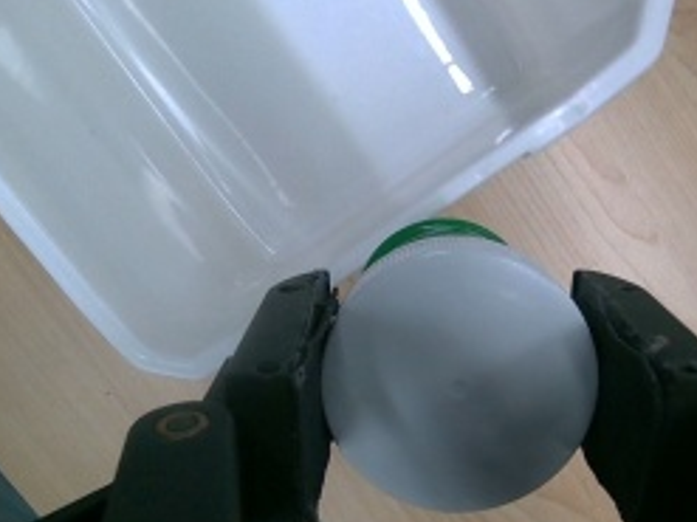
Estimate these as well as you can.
Q: am i right that the pale grey cap near (x=455, y=379) is further from camera than the surface at (x=684, y=277)
If it isn't there, say "unknown".
A: No.
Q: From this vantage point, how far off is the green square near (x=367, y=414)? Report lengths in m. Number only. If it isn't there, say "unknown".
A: unknown
